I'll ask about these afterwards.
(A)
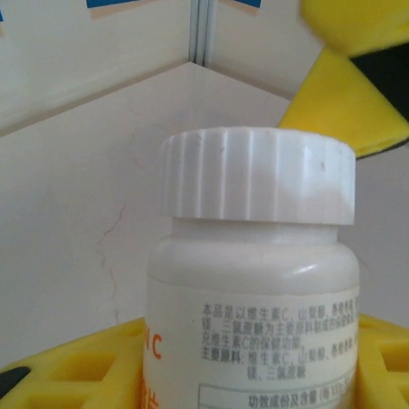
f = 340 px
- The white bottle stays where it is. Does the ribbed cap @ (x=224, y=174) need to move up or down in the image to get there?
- Down
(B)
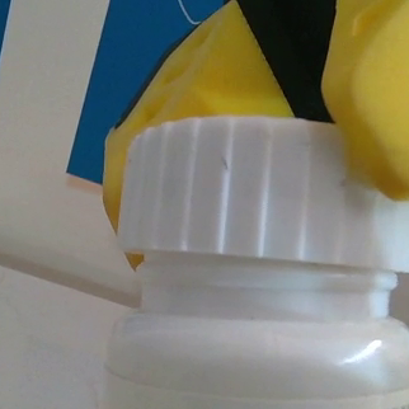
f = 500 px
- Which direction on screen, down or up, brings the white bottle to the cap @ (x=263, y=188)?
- Up
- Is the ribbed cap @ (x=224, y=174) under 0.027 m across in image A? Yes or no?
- Yes
